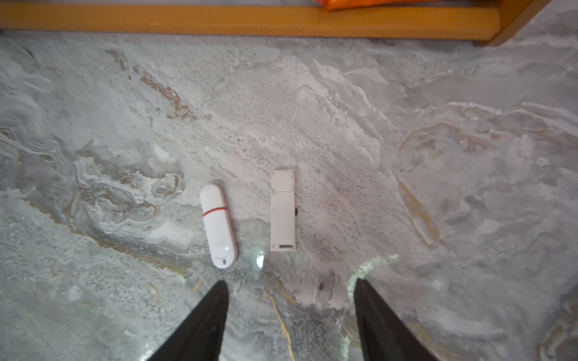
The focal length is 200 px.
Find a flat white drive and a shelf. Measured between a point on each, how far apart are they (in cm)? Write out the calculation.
Flat white drive: pixel (282, 210), depth ~ 14.9 cm
Shelf: pixel (250, 20), depth ~ 16.8 cm
Gap in the image plane ~ 14.6 cm
Depth gap = 16.8 - 14.9 = 1.9 cm
Total distance = sqrt(gap in the image plane**2 + depth gap**2) = sqrt(14.6**2 + 1.9**2) = 14.7 cm
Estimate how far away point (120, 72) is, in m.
0.193
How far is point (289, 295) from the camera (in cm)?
14.3
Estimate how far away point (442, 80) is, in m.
0.171
